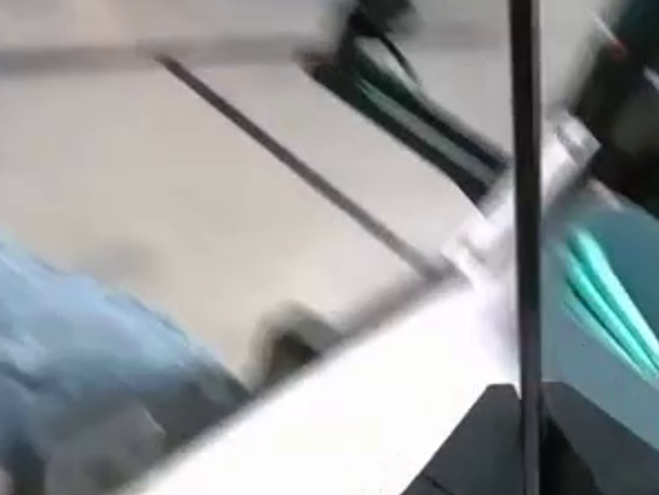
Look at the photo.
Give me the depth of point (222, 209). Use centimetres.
205.0cm
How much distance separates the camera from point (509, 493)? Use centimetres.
6.6cm
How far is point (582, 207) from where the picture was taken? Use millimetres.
508mm
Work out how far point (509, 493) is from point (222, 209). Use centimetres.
200.9cm
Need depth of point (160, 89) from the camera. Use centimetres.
249.2cm
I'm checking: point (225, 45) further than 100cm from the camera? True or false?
true
